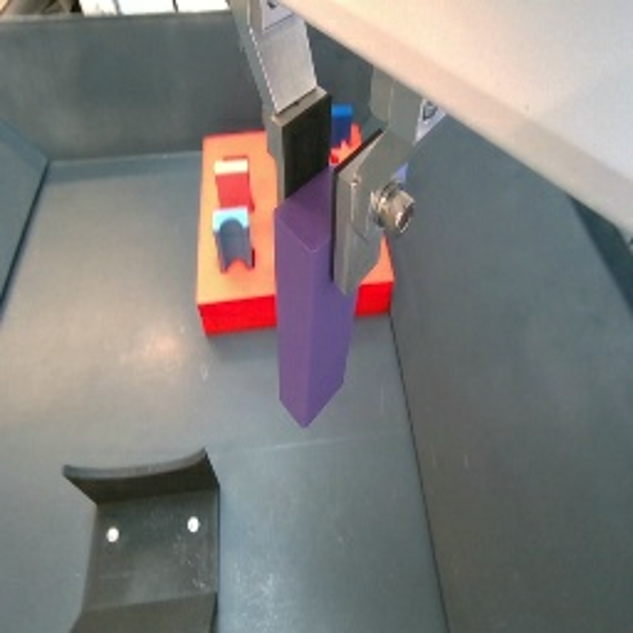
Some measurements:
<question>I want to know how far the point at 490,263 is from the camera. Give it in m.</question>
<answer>0.397</answer>
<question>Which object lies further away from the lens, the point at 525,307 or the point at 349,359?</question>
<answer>point at 349,359</answer>
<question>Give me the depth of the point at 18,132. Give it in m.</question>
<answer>0.580</answer>
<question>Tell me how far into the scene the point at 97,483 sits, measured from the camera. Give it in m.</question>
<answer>0.341</answer>
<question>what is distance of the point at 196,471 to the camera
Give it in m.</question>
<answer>0.349</answer>
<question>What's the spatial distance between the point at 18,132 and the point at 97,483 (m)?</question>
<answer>0.474</answer>
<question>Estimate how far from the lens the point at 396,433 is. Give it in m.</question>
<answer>0.424</answer>
